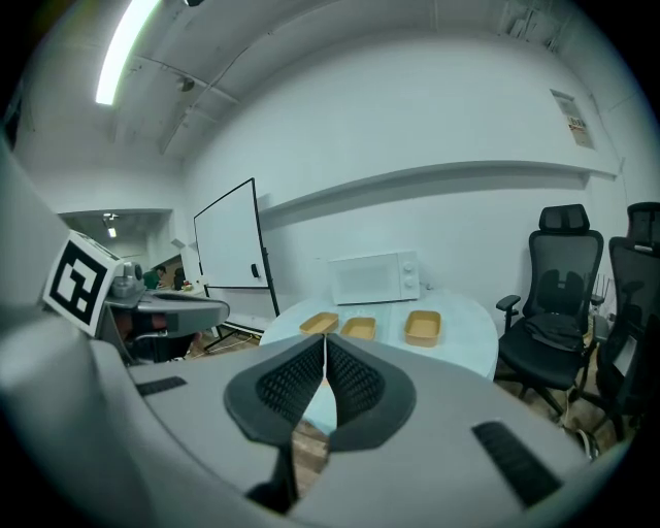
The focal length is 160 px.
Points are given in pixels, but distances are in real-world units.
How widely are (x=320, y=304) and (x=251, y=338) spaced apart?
1553mm

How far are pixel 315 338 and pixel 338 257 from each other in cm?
114.5

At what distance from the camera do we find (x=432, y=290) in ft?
2.587

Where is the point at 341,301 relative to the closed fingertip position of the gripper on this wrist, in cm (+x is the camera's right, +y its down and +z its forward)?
(7.3, 17.3, 72.0)

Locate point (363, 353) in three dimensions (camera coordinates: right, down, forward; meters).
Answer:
(0.018, 0.049, 0.074)

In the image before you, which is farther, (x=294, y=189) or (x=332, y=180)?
(x=294, y=189)

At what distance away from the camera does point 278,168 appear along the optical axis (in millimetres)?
1159

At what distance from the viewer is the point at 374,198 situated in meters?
1.060

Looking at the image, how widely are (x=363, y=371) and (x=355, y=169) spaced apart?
109.5 cm

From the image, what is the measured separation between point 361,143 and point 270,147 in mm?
821

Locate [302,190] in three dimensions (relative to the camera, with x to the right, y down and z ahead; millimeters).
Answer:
(-203, -526, 1104)

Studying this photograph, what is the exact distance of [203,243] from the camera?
1541mm

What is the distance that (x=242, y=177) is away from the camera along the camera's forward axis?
1344 millimetres

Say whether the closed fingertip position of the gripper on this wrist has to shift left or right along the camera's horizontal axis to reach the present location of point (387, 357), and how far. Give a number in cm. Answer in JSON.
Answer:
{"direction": "right", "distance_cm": 3.6}

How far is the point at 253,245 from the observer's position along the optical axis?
1178 mm

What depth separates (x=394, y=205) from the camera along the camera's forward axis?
1013 mm

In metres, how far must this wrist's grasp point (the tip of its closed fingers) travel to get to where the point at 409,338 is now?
0.452

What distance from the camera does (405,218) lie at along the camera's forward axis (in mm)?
994

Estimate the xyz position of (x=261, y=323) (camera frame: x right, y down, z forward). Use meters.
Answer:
(-0.826, 0.766, 1.723)

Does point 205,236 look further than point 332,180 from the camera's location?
Yes

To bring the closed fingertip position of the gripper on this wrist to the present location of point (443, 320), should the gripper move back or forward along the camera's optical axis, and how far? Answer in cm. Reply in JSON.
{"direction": "forward", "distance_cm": 38.5}

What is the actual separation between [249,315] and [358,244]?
162.5cm

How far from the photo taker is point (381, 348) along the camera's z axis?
3.10 inches

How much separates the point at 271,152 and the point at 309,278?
46.81 inches

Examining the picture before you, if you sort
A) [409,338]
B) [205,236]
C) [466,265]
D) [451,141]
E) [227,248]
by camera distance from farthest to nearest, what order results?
[205,236], [227,248], [466,265], [451,141], [409,338]

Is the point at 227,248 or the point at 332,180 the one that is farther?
the point at 227,248

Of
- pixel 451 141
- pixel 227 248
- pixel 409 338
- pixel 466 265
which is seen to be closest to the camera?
pixel 409 338
